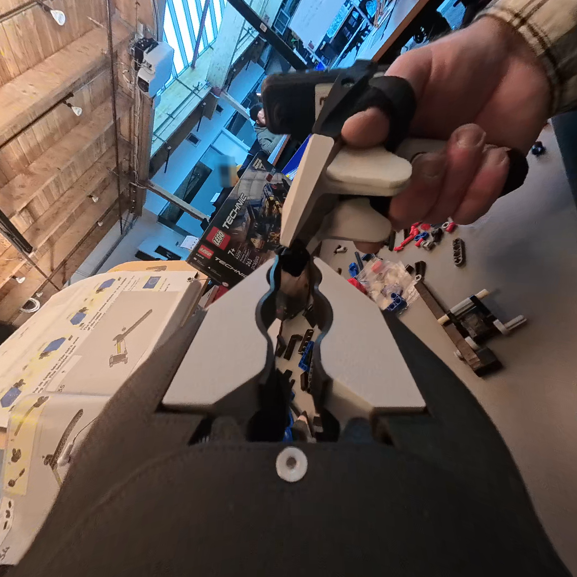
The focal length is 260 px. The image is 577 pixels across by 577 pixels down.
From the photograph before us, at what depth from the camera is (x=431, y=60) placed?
0.146 meters

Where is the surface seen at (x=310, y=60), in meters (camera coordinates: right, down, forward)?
(0.365, -3.736, 4.130)

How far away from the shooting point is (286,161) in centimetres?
274.3

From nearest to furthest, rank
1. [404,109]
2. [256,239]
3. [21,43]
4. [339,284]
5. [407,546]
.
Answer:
[407,546] → [339,284] → [404,109] → [256,239] → [21,43]

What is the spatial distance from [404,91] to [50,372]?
1.716 feet

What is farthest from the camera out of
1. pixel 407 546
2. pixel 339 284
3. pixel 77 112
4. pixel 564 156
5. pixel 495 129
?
pixel 77 112

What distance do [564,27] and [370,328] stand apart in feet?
0.654

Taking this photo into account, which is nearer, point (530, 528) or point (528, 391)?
point (530, 528)

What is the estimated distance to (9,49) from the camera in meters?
2.710

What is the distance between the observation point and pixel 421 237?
0.898 feet

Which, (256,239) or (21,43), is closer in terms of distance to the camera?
(256,239)

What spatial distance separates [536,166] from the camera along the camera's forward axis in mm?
207

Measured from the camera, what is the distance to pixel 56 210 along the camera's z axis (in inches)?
185.79

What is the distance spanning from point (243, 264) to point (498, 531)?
365mm

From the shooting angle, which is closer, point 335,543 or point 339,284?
point 335,543

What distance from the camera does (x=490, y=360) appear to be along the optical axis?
16.4cm

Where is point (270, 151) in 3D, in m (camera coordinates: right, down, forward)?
(-0.239, -1.872, 3.463)

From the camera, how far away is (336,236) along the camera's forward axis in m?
0.170

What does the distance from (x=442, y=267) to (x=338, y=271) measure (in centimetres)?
17.1

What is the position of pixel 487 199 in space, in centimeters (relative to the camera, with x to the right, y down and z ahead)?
(12.4, -5.6, 15.6)

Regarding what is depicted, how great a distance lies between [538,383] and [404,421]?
0.480 feet

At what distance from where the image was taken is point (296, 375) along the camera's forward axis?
356 millimetres

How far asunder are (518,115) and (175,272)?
49.5cm
